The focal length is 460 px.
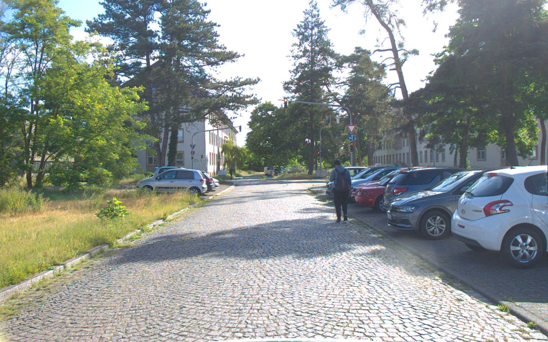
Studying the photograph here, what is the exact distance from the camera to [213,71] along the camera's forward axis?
47642 mm

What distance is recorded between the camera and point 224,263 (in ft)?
24.1

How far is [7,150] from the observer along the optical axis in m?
24.2

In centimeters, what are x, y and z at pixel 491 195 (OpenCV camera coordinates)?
(343, 41, 741)

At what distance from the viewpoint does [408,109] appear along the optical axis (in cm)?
2549

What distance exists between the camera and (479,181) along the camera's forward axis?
814 cm

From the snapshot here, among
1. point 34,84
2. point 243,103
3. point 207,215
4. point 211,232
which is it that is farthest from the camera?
point 243,103

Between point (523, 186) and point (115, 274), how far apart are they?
251 inches

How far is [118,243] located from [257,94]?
3531cm

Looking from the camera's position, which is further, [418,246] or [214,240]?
[214,240]

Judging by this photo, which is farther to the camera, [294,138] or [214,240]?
[294,138]

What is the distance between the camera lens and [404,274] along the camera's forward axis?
664 cm

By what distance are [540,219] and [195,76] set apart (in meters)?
39.6

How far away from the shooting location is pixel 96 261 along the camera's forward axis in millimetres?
8201

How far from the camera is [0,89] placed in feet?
73.4

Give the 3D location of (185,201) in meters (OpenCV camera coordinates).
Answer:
(-3.76, 1.31, 18.66)

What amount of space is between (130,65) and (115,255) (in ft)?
118

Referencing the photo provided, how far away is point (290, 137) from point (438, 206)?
58.8 m

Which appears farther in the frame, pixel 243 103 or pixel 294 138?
pixel 294 138

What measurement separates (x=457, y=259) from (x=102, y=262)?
612 cm

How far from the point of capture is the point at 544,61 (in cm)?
2302

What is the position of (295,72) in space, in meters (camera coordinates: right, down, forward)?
(2.64, -13.86, 70.17)

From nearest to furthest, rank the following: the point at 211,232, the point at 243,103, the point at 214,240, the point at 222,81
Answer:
1. the point at 214,240
2. the point at 211,232
3. the point at 243,103
4. the point at 222,81
